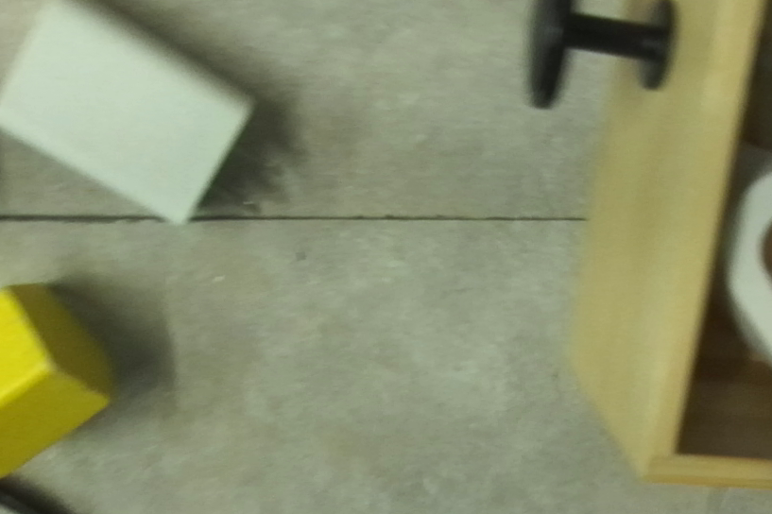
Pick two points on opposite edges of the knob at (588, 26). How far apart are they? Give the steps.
Actual size ~ 2.7 cm
Edge pixels: (530, 24), (673, 31)
Apparent size = sqrt((673 - 530)**2 + (31 - 24)**2) = 143 px
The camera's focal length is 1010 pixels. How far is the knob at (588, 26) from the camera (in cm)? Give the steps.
Depth = focal length * actual size / apparent size = 1010 * 2.7 / 143 = 19.1 cm
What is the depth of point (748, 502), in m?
0.377
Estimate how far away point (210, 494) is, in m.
0.326
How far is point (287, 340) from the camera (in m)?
0.314
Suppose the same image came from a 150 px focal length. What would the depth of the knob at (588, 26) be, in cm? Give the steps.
Depth = focal length * actual size / apparent size = 150 * 2.7 / 143 = 2.8 cm
